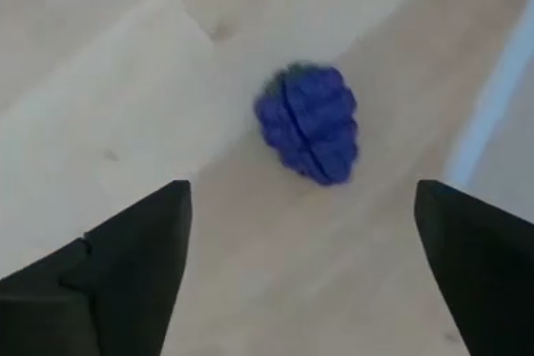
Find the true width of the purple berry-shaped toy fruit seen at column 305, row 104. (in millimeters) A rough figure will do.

Width-wise, the purple berry-shaped toy fruit seen at column 305, row 104 comes in at 46 millimeters.

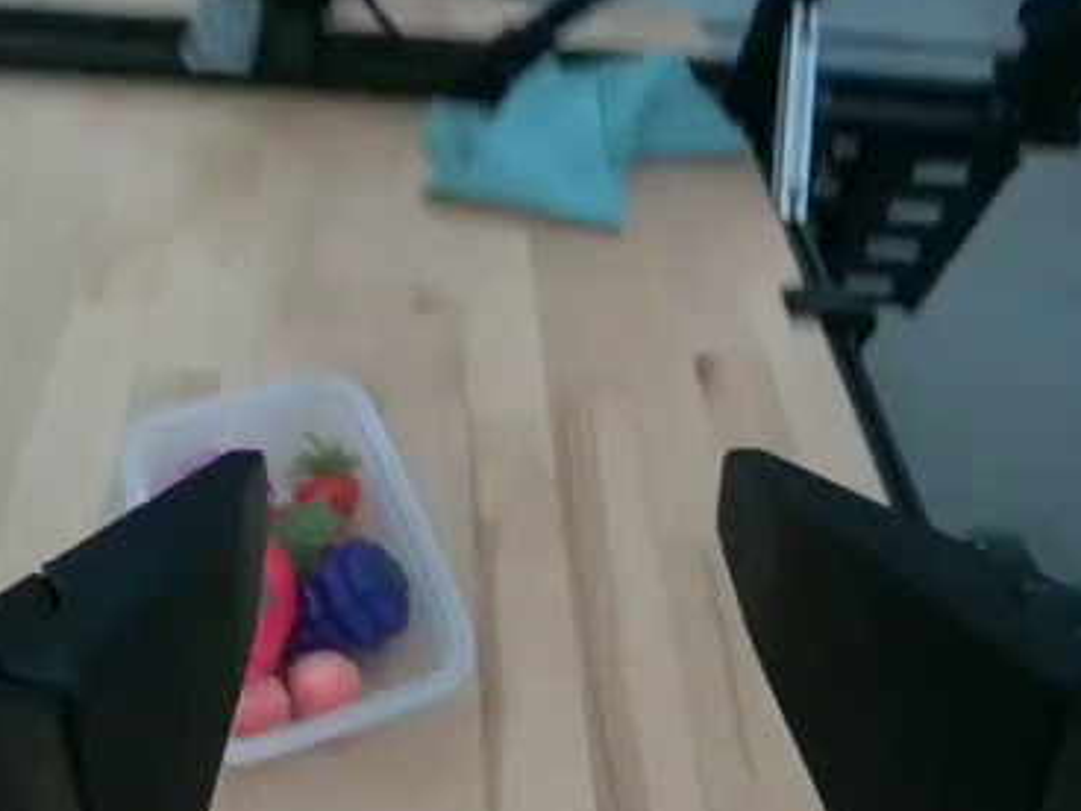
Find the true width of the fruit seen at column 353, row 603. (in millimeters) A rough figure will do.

Width-wise, the fruit seen at column 353, row 603 comes in at 46 millimeters.

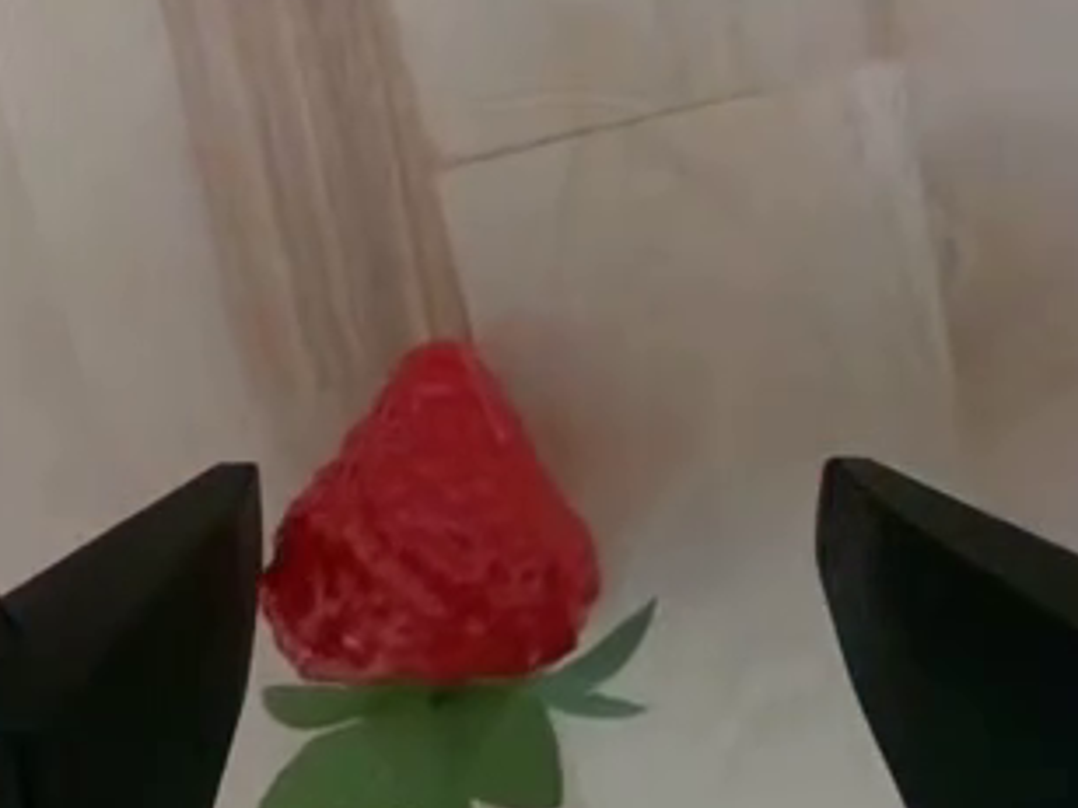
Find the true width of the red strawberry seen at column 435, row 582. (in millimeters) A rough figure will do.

Width-wise, the red strawberry seen at column 435, row 582 comes in at 30 millimeters.

